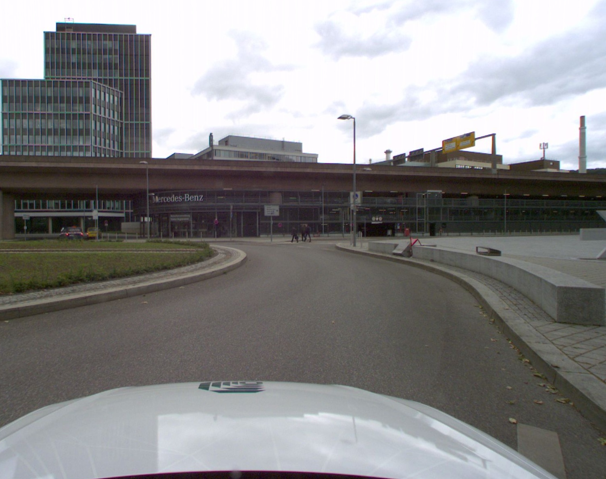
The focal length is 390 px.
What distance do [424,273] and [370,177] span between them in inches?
2400

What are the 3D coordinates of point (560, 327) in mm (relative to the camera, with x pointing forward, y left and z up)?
(6247, -3421, -1176)

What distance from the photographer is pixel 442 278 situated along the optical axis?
12.5m

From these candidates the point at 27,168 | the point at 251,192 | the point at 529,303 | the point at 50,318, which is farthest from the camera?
the point at 251,192

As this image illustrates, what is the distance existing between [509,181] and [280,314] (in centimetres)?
8919

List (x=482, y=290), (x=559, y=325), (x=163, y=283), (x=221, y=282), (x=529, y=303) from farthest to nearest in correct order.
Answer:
(x=221, y=282) → (x=482, y=290) → (x=163, y=283) → (x=529, y=303) → (x=559, y=325)

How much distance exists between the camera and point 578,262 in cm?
1533

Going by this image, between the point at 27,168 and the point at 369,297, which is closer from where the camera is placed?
the point at 369,297

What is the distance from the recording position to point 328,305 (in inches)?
312

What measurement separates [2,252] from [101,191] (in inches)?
2028

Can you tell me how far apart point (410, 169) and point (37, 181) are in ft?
197

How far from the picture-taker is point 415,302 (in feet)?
27.9

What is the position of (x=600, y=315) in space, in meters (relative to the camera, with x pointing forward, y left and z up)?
(6.29, -3.91, -1.01)

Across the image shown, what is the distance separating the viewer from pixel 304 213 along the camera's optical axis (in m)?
68.6

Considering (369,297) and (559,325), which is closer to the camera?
(559,325)

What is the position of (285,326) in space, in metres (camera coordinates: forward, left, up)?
(6.16, 0.32, -1.32)

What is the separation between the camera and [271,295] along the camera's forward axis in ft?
28.4

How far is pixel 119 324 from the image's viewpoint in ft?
18.8

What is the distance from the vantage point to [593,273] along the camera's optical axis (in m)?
12.3

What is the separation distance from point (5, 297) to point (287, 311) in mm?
5369

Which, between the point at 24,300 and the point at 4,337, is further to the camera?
the point at 24,300

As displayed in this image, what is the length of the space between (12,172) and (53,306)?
59.8 meters

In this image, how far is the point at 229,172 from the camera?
60992 mm
